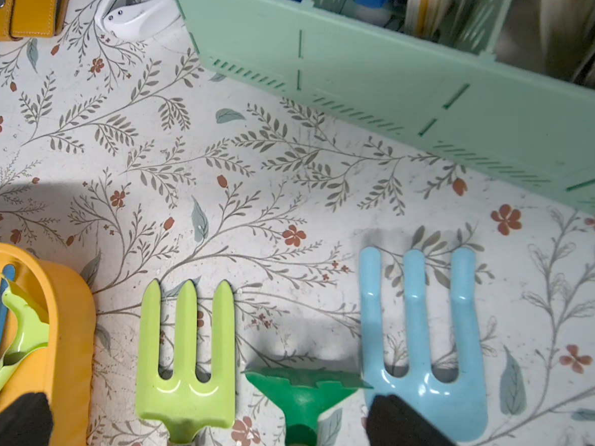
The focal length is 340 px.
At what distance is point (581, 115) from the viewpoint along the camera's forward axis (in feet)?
0.581

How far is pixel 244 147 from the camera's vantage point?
25.7 cm

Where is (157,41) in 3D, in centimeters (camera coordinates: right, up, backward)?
(-11.8, 14.4, -26.7)

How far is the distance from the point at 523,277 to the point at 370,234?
9.0 centimetres

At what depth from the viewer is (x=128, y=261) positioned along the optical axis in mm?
242

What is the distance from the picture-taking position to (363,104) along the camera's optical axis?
0.230m

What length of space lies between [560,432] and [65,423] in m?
0.295

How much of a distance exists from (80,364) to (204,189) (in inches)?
5.78

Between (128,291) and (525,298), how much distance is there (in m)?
0.262

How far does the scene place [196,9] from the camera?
0.651 ft

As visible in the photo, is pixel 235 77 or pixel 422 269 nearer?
pixel 422 269

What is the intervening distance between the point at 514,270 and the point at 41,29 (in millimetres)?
403

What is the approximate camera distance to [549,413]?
0.783 feet

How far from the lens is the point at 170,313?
0.780ft

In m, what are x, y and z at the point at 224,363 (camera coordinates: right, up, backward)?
(-0.051, -0.090, -0.229)

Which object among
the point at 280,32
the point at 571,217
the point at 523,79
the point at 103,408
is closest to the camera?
the point at 523,79

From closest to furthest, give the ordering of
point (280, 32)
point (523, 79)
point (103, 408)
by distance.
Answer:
point (523, 79) → point (280, 32) → point (103, 408)

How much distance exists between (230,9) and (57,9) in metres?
0.209

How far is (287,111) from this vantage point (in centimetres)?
26.1

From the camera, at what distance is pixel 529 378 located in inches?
9.48

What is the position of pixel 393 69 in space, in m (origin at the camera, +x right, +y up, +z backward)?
(0.045, 0.073, -0.188)

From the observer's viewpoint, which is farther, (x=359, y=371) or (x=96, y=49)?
(x=96, y=49)
